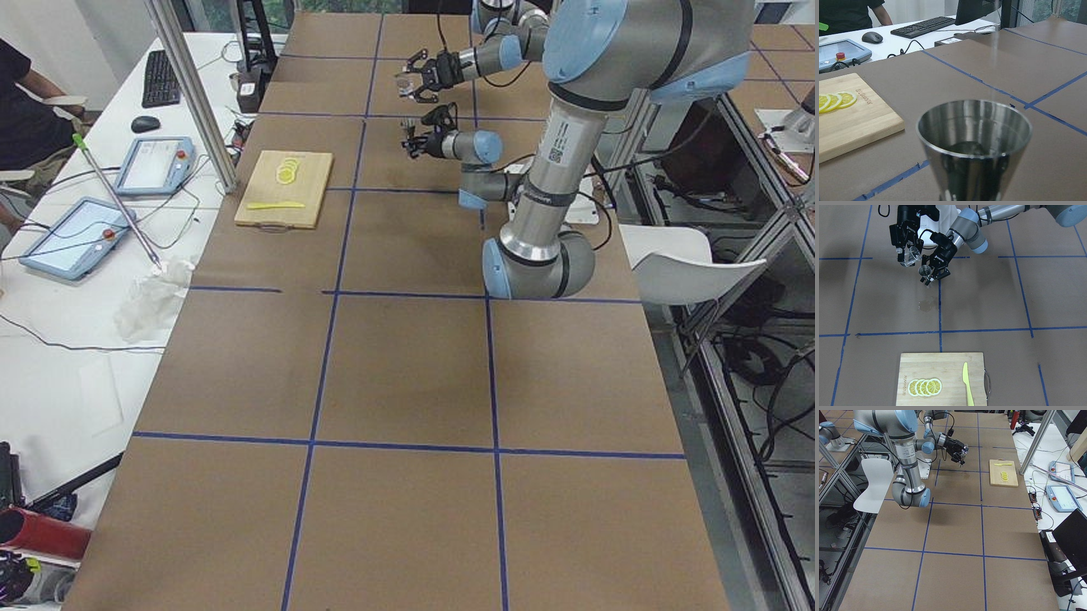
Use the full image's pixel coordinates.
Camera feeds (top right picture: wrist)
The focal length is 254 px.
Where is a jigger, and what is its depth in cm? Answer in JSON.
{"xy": [973, 149], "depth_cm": 14.6}
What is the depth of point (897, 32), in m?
1.29
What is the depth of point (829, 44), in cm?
104.1
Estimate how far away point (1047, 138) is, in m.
0.42
